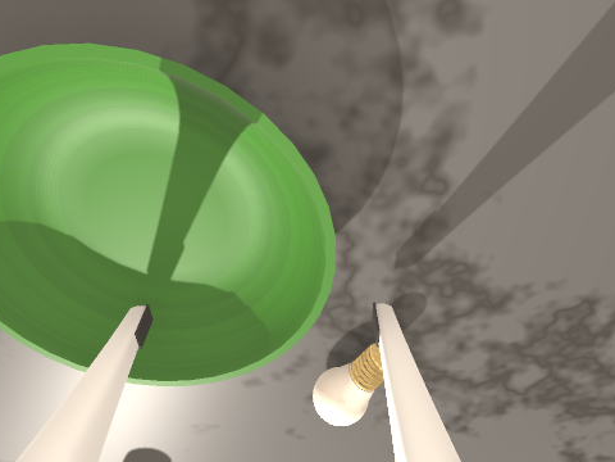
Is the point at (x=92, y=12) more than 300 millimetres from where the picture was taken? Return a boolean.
false

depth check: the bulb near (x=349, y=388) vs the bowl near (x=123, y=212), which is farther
the bulb

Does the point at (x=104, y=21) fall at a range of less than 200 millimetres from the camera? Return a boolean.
true

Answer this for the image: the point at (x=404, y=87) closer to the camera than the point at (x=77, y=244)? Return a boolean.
true

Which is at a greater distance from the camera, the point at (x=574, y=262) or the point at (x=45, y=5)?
the point at (x=574, y=262)

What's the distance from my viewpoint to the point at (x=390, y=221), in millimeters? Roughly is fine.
156 millimetres

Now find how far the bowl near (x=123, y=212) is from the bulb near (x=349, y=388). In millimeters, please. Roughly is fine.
107 millimetres

